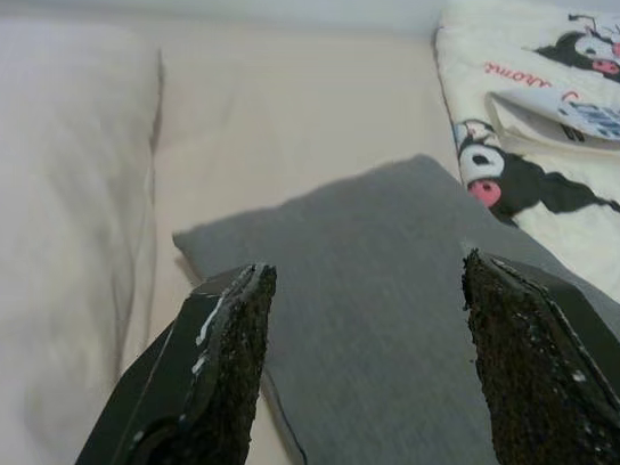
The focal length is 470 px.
the grey pillow at <376, 298> camera range: 338 mm.
range to the surface at <55, 218>: 359 mm.
depth offset the surface at <104, 178> relative to the surface at <63, 247>: 75 mm.
depth of the surface at <580, 84>: 744 mm.
farther of the surface at <50, 196> and the surface at <45, 82>: The surface at <45, 82>.
